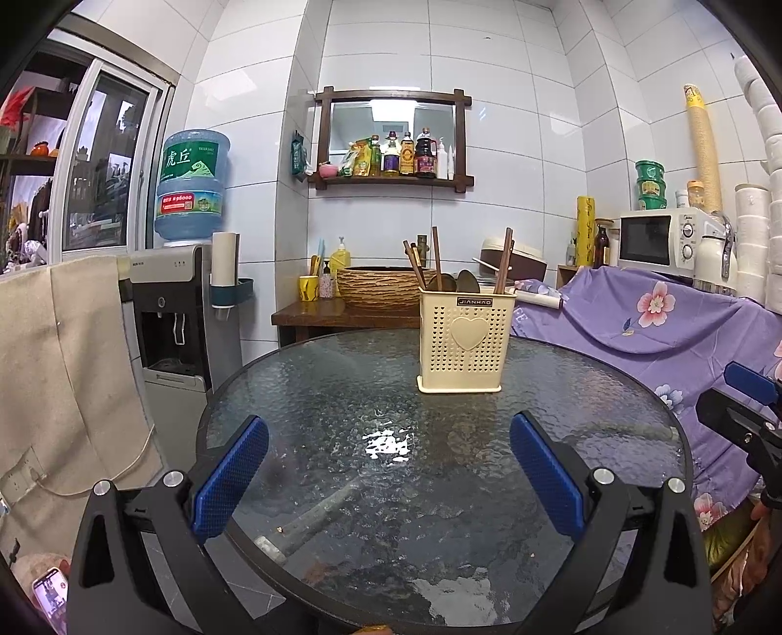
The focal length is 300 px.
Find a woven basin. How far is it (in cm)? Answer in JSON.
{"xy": [367, 287], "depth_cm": 101.4}
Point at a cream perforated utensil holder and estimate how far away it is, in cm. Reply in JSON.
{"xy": [465, 329], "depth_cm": 42.5}
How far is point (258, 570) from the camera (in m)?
0.15
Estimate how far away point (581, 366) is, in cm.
55.3
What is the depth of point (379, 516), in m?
0.22
